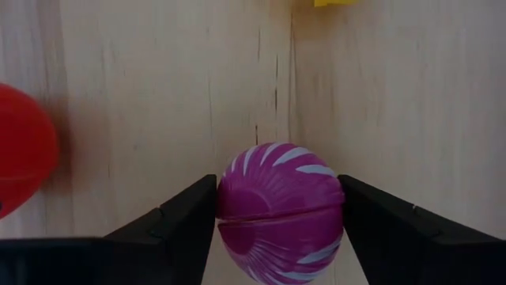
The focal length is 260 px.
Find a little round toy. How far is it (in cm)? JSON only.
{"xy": [281, 195], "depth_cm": 8.4}
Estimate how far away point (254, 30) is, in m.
0.12
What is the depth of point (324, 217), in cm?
8.5
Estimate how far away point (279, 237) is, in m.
0.08
